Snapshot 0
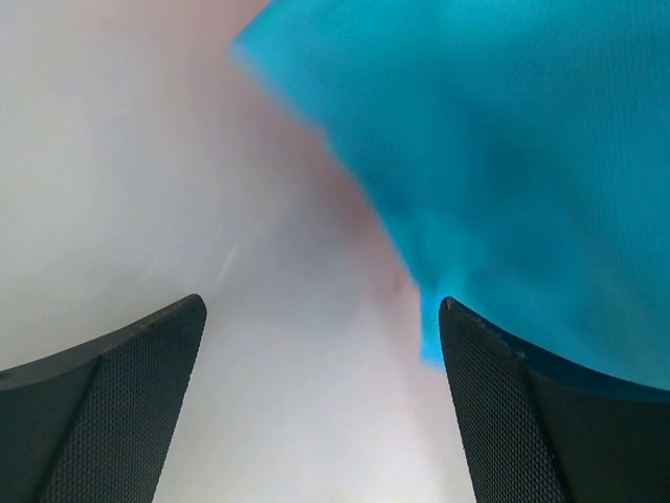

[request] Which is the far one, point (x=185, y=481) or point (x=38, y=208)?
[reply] Point (x=185, y=481) is further.
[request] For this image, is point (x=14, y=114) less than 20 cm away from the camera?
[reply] yes
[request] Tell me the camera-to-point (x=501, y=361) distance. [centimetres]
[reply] I'd say 9.1 cm.
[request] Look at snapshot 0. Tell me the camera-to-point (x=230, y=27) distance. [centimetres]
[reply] About 15.6 cm.
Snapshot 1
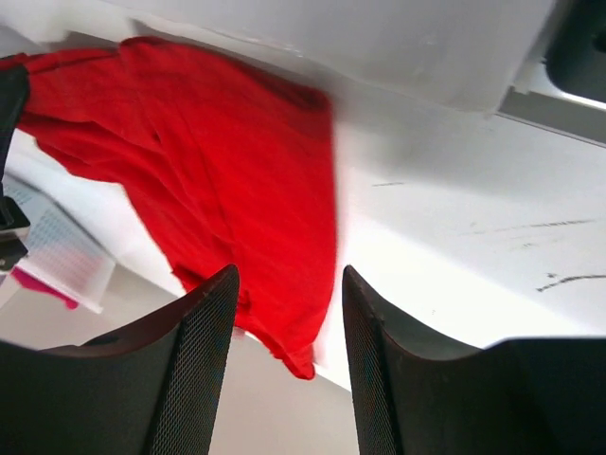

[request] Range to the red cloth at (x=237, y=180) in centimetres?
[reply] Roughly 21.2 cm from the viewpoint.
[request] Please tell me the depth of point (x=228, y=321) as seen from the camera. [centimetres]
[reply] Point (x=228, y=321) sits about 13.0 cm away.
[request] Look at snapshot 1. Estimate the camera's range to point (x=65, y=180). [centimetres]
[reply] It's 45.6 cm away.
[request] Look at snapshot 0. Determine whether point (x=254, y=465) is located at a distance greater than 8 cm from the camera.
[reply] yes
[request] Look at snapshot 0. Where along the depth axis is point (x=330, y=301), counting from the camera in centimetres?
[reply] 19.7 cm from the camera.
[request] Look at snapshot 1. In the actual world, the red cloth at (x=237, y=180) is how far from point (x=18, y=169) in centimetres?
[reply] Close to 49.3 cm.
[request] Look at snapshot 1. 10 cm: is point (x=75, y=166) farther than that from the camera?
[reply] yes
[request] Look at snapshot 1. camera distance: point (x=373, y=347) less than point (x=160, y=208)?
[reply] yes
